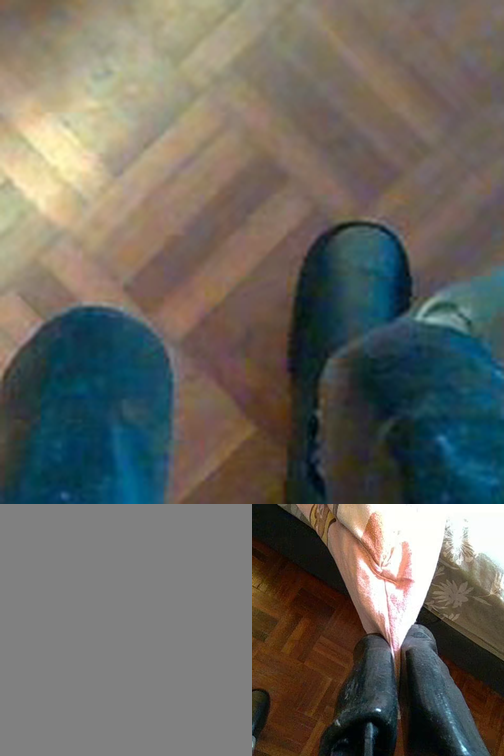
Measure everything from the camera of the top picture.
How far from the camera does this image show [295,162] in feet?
2.127

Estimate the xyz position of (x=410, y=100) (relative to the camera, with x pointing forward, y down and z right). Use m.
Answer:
(0.651, -0.091, 0.095)

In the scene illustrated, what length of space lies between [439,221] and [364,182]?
0.170 feet

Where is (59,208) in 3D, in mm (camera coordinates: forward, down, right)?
(644, -26, -123)

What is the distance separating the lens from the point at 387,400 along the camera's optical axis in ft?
0.270

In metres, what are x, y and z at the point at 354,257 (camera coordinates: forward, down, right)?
(0.626, 0.005, 0.059)

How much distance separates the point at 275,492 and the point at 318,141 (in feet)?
0.726

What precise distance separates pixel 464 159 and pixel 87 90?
237 millimetres

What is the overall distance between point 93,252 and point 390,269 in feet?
0.602

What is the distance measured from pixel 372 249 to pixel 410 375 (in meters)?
0.548

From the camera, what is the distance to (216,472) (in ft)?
2.111

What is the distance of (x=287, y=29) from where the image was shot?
64.8 cm

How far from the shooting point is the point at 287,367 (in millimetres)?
644

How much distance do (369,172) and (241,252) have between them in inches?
3.66

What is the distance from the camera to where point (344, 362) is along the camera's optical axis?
0.325ft

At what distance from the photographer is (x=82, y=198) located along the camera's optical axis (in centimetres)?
64.4

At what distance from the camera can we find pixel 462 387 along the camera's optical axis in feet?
0.267

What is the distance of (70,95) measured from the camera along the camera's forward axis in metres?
0.645
